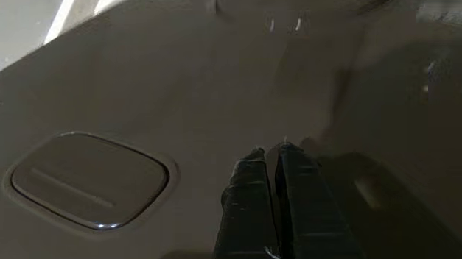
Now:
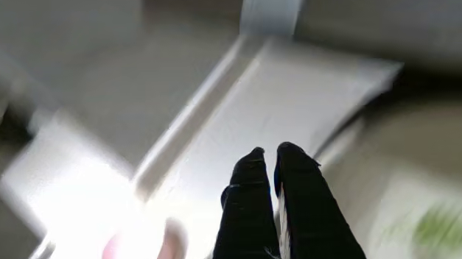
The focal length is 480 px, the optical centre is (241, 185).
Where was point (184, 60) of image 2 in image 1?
out of view
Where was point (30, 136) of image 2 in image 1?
out of view
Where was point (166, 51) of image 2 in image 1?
out of view
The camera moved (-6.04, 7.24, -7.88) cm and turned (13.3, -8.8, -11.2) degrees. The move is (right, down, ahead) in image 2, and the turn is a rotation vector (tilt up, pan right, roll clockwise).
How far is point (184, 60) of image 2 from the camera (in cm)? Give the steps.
Same point in image 1: out of view, so can't triangulate
Estimated depth ≈ 79.4 cm
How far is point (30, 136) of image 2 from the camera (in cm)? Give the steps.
Same point in image 1: out of view, so can't triangulate
Estimated depth ≈ 109.4 cm
